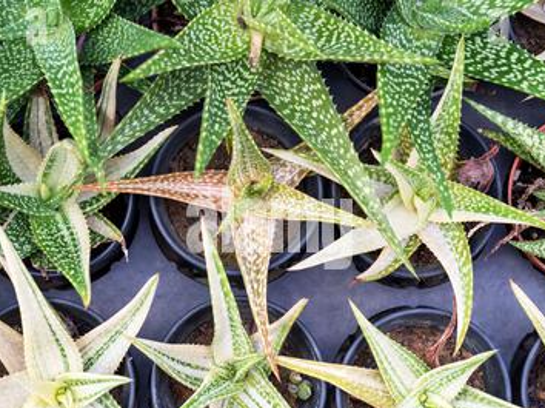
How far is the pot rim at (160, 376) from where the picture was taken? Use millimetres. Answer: around 722 mm
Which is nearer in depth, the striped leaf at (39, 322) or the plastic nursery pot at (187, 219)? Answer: the striped leaf
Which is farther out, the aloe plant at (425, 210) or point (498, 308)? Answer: point (498, 308)
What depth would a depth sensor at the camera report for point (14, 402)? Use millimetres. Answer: around 643 mm
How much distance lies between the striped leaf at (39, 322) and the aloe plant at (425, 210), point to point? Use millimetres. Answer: around 220 mm
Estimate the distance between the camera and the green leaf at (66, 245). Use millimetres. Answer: around 663 mm
